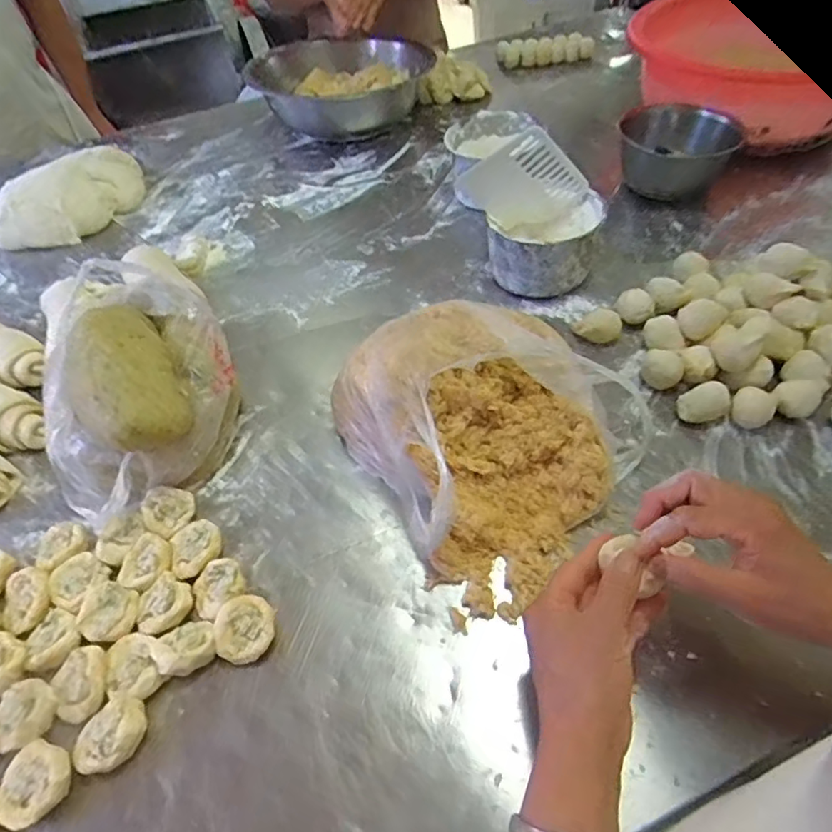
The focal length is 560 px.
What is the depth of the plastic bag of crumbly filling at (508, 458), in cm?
54.5
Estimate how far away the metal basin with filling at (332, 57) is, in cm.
111.5
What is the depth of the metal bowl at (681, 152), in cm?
79.6
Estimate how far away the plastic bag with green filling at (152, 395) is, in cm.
58.5
